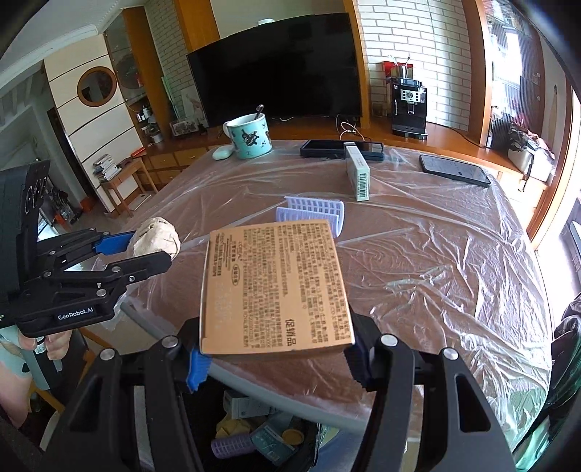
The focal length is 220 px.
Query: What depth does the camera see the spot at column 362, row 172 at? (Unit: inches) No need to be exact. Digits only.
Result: 10
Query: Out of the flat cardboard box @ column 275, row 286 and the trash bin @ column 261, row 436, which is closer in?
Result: flat cardboard box
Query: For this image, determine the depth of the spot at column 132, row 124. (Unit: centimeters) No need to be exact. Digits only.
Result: 206
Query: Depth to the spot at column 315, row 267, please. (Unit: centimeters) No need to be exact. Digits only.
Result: 9
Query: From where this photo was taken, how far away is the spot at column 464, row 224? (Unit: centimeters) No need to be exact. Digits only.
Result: 21
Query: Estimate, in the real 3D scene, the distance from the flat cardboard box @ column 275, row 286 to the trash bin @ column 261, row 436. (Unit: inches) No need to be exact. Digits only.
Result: 14
